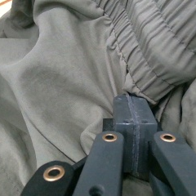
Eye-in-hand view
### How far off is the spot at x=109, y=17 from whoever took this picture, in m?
Approximately 0.139 meters.

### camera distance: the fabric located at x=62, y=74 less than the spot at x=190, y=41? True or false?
false

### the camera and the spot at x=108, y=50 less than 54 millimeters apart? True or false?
false

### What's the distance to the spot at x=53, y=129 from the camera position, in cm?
I'd estimate 11.3 centimeters.

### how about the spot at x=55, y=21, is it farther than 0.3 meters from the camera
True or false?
false

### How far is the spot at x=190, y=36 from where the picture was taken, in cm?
Looks like 8.3 centimeters.

